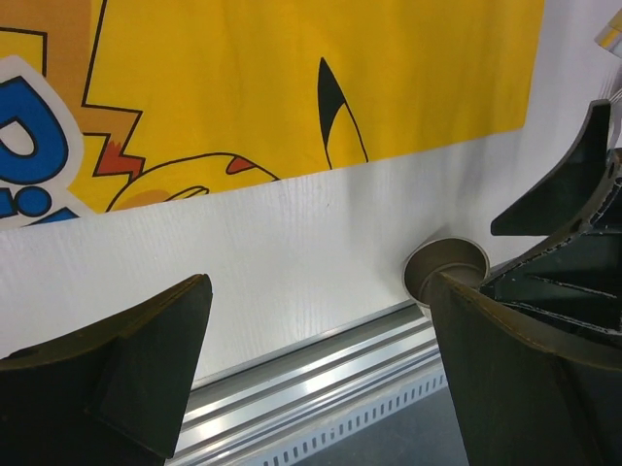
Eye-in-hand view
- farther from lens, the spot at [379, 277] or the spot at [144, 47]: spot at [379, 277]
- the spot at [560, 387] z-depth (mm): 67
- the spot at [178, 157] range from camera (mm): 241
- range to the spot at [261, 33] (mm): 234
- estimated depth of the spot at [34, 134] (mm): 204
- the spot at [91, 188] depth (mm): 226
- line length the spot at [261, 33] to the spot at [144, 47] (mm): 70
